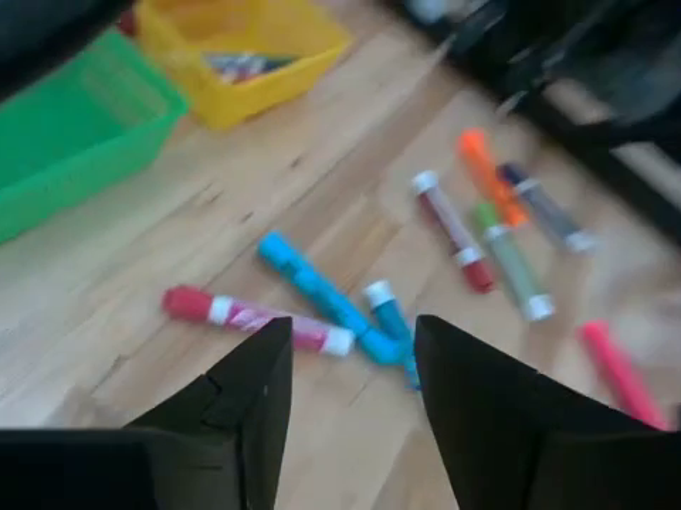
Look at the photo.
Prompt: pointing line of jaws within 4 cm of the pink marker @ (189,303)
Response: No

Prompt: How far does the hand have to reach forward to get level with the light blue marker @ (385,349)?
Response: About 17.4 cm

Prompt: Tell me the horizontal and vertical moves to align the end effector with the light blue marker @ (385,349).
Response: 3.5 cm to the right, 10.7 cm down

Prompt: Question for the scene: gripper goes 60 cm ahead in its facing direction — is the yellow-green cap still beyond it?
Response: No

Prompt: Straight-line distance, gripper fingertips to the green marker @ (535,303)?
Response: About 33.5 cm

Prompt: how far is the yellow-green cap off the gripper centerline, left or right?
Response: 14.8 cm to the right

Prompt: How deep is the pink marker @ (189,303) relative to the fingertips, in the gripper's pointing direction?
Response: About 15.2 cm

